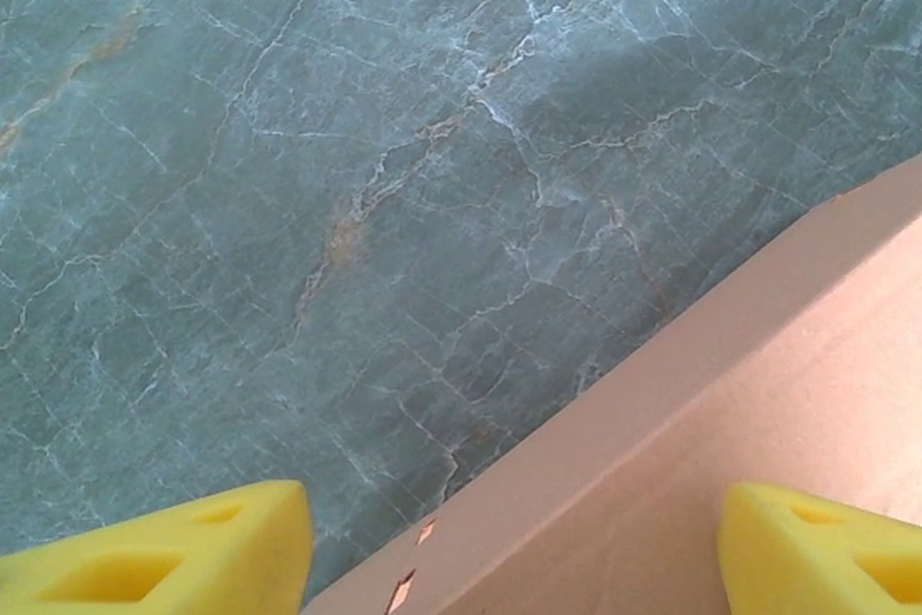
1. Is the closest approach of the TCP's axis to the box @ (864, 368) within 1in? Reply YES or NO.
NO
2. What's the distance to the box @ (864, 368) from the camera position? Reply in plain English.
The depth at the box @ (864, 368) is 3.8in.
